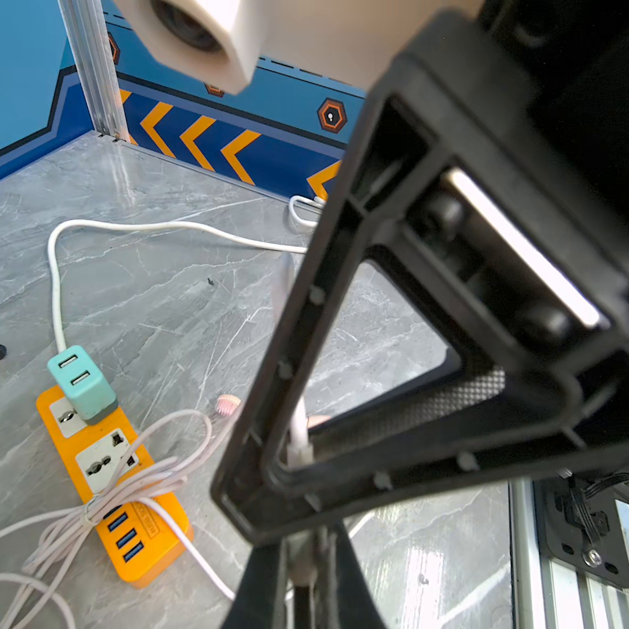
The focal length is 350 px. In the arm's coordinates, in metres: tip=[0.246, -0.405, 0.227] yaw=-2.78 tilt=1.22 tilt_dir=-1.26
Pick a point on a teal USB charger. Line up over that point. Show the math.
Teal USB charger: pixel (80, 384)
Going straight down, the gripper lands at: (261, 601)
Offset right in the picture ≈ -0.139 m
Offset up in the picture ≈ 0.106 m
Picture right, in the arm's axes = (cos(yaw), sin(yaw)) = (cos(-2.78), sin(-2.78)) = (-0.935, -0.354)
Picture up, in the arm's axes = (-sin(yaw), cos(yaw)) = (0.354, -0.935)
Move = offset right × picture right + offset up × picture up = -0.139 × (-0.935, -0.354) + 0.106 × (0.354, -0.935) = (0.167, -0.050) m
Goal = tip + move = (0.246, -0.405) + (0.167, -0.050) = (0.413, -0.455) m
Distance to move = √(0.167² + (-0.050)²) = 0.174 m
Lined up to begin with (within 0.02 m)? 0.174 ≥ 0.02, so no
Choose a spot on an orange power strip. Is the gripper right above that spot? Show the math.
Orange power strip: pixel (149, 527)
Going straight down, the gripper lands at: (261, 601)
Offset right in the picture ≈ -0.081 m
Offset up in the picture ≈ 0.035 m
Picture right, in the arm's axes = (cos(yaw), sin(yaw)) = (cos(-2.78), sin(-2.78)) = (-0.935, -0.354)
Picture up, in the arm's axes = (-sin(yaw), cos(yaw)) = (0.354, -0.935)
Move = offset right × picture right + offset up × picture up = -0.081 × (-0.935, -0.354) + 0.035 × (0.354, -0.935) = (0.088, -0.004) m
Goal = tip + move = (0.246, -0.405) + (0.088, -0.004) = (0.334, -0.409) m
Distance to move = √(0.088² + (-0.004)²) = 0.088 m
Lined up (within 0.02 m)? 0.088 ≥ 0.02, so no
